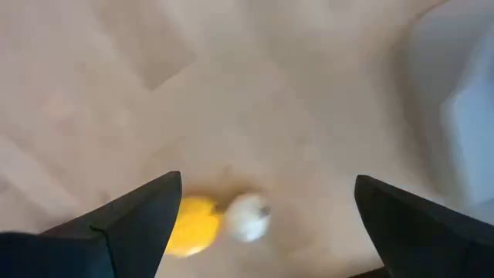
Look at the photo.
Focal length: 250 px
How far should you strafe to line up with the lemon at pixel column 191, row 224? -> 5.7 centimetres left
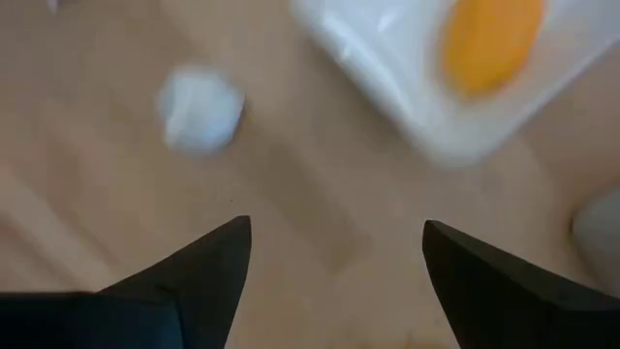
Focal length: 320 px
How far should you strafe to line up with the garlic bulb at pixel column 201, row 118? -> 8.5 centimetres left
